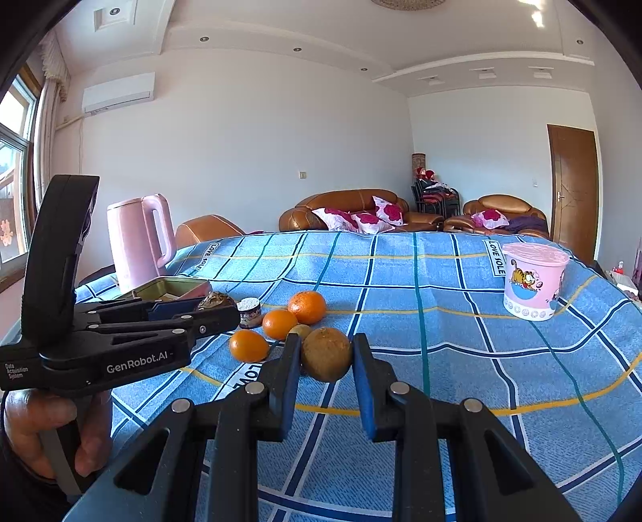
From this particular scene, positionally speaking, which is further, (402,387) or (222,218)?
(222,218)

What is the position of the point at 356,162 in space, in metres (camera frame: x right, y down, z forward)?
(0.473, -1.636, 3.260)

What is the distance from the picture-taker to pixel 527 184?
8.575 ft

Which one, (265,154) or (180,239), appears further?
(265,154)

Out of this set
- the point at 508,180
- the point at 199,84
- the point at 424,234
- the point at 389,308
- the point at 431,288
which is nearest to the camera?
the point at 389,308

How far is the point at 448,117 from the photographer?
3238 mm

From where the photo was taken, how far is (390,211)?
3032mm

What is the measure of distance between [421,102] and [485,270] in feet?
15.655

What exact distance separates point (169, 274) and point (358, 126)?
3.540 m

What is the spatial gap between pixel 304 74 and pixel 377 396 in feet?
11.790

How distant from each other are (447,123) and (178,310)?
4714 millimetres

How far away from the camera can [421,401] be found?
0.068m

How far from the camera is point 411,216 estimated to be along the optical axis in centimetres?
328.6

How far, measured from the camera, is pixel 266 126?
2377 mm

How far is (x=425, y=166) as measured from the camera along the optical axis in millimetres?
3926

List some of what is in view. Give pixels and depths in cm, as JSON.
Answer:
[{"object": "brownish fruit", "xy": [327, 353], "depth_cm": 10.5}]

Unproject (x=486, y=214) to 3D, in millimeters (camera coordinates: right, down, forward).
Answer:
(2194, -837, 2729)

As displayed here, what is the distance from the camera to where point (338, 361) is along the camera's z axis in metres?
0.105
